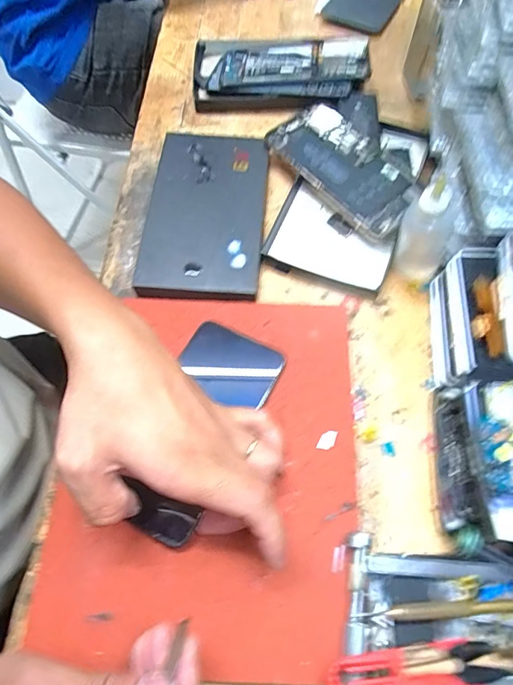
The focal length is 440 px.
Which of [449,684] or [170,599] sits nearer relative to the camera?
[449,684]

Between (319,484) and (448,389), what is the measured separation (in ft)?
0.38

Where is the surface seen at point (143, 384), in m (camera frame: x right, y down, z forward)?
(-0.064, 0.025, 0.250)

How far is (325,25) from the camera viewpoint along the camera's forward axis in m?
0.51

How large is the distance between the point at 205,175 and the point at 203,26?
24.9cm

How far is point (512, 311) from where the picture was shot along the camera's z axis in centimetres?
29.6

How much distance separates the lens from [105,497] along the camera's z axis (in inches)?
9.10

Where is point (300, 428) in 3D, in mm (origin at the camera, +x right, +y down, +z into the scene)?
(32, 63, 309)

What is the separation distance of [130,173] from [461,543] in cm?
41.1

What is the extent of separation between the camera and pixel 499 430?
10.22 inches

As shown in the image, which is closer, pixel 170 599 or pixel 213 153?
pixel 170 599

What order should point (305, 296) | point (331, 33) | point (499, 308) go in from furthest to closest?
point (331, 33) → point (305, 296) → point (499, 308)

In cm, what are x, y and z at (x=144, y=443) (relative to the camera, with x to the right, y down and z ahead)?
(-6.1, 5.6, 23.5)

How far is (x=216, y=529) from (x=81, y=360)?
13.2 cm

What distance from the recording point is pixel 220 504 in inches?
9.12

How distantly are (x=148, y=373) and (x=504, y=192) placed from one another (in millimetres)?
259

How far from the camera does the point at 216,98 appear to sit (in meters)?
0.46

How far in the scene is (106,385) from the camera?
0.24 metres

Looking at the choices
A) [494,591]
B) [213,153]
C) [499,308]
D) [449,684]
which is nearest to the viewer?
[449,684]

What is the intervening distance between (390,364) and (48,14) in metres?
0.71

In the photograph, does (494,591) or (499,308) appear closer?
(494,591)

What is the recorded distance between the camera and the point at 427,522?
0.28m

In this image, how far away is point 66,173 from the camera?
0.88m
